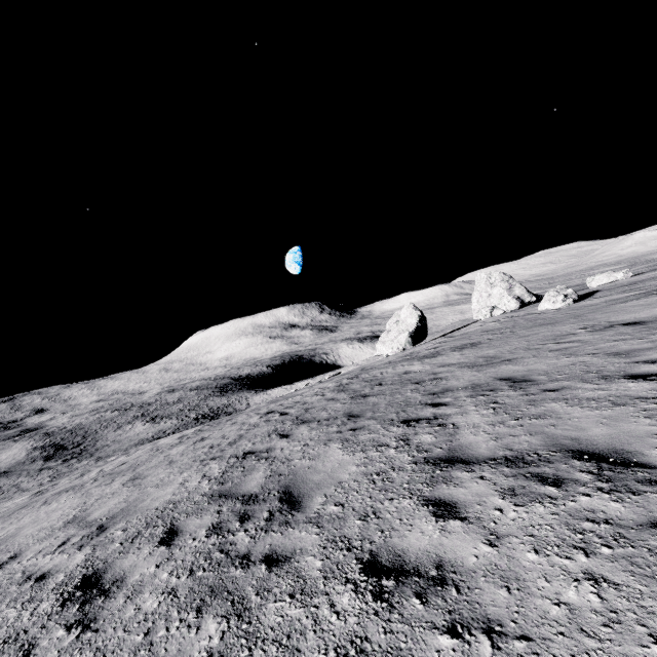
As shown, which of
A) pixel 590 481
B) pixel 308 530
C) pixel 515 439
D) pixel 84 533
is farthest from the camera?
pixel 84 533

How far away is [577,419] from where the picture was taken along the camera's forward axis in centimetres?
490

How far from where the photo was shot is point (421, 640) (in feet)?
7.82

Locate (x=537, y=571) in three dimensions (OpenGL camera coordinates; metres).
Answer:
(1.69, -1.96, -2.65)

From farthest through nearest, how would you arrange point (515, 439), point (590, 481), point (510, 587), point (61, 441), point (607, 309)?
1. point (61, 441)
2. point (607, 309)
3. point (515, 439)
4. point (590, 481)
5. point (510, 587)

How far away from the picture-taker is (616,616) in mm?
2164

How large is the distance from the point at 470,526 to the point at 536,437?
2.10m

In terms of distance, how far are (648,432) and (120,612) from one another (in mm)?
6512

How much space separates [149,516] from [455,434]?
5.76 m

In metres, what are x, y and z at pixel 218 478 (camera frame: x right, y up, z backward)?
(-2.38, -3.24, -7.07)

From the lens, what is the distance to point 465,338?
19.5m

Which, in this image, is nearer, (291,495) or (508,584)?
(508,584)

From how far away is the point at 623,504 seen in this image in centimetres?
305

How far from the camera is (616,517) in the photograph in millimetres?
2924

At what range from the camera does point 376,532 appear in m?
3.73

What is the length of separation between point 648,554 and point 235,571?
3.86 metres

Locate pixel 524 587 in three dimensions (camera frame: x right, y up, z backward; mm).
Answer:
(1516, -2010, -2547)

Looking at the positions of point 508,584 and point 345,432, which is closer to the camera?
point 508,584

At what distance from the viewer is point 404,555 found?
10.6 feet

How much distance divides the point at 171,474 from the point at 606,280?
1512 inches

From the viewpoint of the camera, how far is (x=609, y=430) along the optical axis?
171 inches

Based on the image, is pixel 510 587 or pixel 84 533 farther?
pixel 84 533

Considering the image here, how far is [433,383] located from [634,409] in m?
5.57
